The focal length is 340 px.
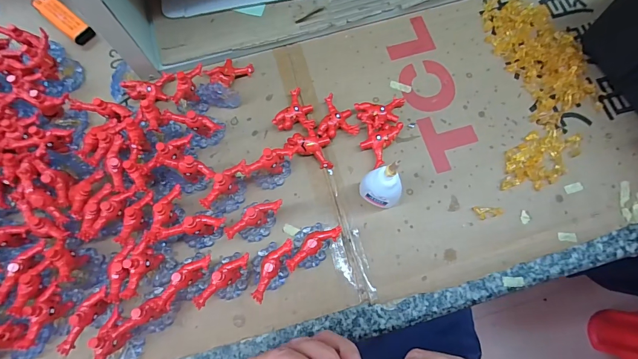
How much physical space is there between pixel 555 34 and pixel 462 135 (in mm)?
156

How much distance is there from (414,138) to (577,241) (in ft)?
0.551

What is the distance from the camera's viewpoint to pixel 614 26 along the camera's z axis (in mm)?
305

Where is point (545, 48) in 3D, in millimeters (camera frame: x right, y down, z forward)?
(228, -132, 345)

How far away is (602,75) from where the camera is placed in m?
0.347

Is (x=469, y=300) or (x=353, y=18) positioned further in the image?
(x=353, y=18)

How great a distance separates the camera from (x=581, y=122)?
1.089 ft

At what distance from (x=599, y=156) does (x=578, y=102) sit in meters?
0.055

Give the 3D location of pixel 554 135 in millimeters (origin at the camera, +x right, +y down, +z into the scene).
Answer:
(224, -42, 326)

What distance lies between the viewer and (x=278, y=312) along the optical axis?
0.292 metres

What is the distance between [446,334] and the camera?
401 mm

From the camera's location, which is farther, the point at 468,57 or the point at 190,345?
the point at 468,57

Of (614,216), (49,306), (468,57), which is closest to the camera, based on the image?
(49,306)

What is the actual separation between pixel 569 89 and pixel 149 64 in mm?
412

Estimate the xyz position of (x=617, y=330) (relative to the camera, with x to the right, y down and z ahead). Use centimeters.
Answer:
(72.1, 36.4, 82.6)

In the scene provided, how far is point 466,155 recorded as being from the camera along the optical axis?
1.074 feet

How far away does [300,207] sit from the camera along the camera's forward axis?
1.038 feet

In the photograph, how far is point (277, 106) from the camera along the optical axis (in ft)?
1.145

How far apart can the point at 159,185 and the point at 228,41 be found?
162mm

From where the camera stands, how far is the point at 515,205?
311mm

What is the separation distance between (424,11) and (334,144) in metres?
0.186

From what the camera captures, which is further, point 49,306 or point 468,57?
point 468,57

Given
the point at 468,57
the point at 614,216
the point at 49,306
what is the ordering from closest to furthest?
the point at 49,306
the point at 614,216
the point at 468,57
